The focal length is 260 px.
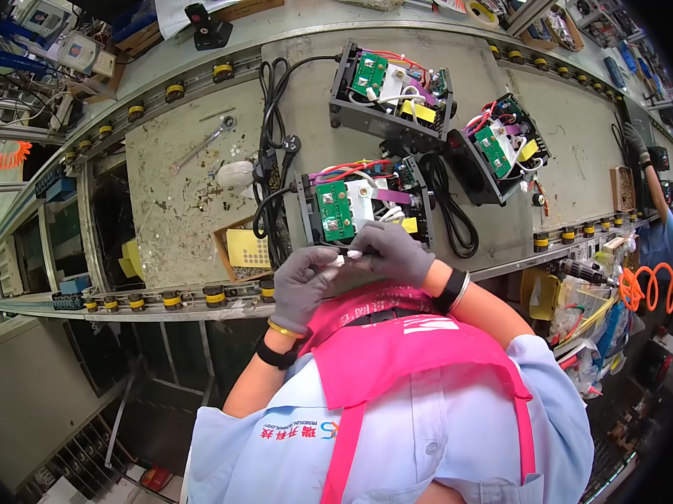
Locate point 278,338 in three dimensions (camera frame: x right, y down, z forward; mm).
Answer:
(-77, 118, 331)

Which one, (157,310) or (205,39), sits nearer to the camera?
(205,39)

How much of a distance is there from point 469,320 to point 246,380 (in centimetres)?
32.4

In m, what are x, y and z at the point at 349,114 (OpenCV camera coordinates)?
(0.030, -0.265, 0.451)

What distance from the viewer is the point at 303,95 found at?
0.466 meters

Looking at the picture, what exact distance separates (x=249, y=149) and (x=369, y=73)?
0.342 meters

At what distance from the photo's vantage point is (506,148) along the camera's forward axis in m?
0.408

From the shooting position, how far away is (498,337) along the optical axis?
0.299 m

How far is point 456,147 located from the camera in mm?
415

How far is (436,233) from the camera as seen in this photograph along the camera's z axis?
0.511m

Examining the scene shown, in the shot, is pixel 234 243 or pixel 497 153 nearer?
pixel 497 153

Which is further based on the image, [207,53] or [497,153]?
[207,53]

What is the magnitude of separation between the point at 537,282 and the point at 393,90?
0.741 meters

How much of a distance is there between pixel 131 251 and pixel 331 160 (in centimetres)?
80.2

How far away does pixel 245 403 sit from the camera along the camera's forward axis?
305 mm

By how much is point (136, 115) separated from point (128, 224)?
1.442ft

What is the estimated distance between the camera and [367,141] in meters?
0.515

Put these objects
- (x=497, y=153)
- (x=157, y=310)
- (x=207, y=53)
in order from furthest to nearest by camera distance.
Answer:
(x=157, y=310) → (x=207, y=53) → (x=497, y=153)

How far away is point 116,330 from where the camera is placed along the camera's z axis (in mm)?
1050

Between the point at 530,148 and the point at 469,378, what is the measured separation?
467 mm

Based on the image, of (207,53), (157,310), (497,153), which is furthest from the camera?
(157,310)

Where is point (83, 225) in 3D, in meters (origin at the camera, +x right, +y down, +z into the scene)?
(-0.914, -0.093, 0.595)

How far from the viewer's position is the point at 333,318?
0.414m
